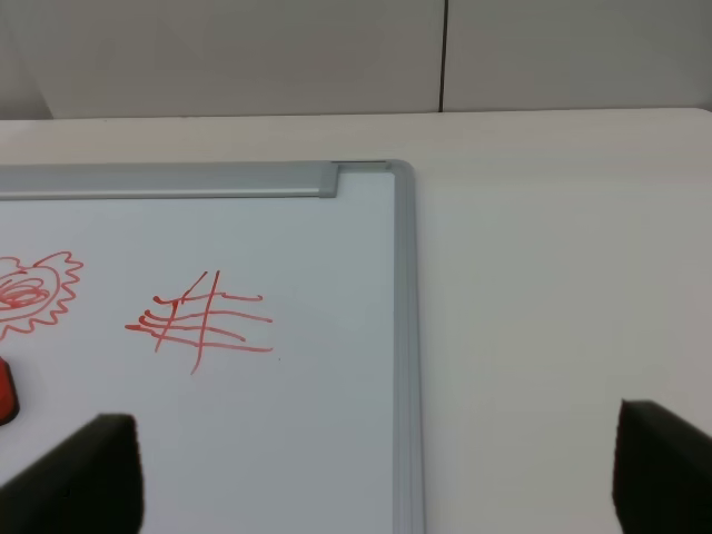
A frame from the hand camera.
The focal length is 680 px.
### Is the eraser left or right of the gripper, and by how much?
It's 0.225m left.

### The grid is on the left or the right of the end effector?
Left, judging by the image.

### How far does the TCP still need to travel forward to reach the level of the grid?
Still 0.349m.

